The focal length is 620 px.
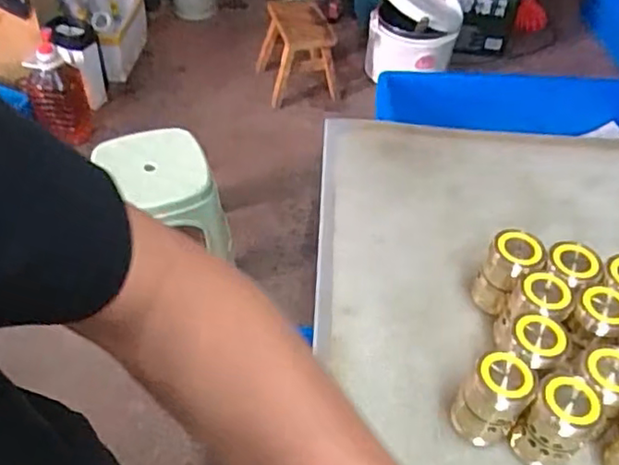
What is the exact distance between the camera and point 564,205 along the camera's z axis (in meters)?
0.58

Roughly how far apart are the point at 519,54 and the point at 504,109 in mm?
1334

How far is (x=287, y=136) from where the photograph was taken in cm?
190.9

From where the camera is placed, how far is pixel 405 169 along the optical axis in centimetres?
60.9

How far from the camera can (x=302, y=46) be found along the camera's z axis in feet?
6.11

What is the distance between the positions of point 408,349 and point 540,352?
96 mm

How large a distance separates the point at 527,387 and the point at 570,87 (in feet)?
2.69

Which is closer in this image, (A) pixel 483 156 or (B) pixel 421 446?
(B) pixel 421 446

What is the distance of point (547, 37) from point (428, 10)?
61.0 cm

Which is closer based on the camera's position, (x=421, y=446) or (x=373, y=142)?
(x=421, y=446)

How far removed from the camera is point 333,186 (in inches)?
23.67

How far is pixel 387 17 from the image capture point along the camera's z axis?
197.5 cm

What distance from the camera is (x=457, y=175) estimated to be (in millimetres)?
608

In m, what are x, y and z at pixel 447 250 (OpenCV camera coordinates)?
(0.119, 0.015, 0.545)

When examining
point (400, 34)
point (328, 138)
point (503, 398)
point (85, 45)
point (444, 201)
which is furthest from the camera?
point (400, 34)

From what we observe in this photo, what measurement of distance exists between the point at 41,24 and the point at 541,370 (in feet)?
5.57

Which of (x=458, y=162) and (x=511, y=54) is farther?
(x=511, y=54)

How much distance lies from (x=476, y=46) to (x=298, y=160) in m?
0.89

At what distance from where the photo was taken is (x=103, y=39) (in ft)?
6.14

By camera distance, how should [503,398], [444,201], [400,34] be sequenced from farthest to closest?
[400,34] > [444,201] > [503,398]

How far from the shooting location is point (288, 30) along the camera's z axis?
1.83m

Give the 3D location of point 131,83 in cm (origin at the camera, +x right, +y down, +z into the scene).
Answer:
(-58.3, -48.8, 200.3)

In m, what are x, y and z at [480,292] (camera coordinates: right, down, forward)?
(0.135, 0.048, 0.498)
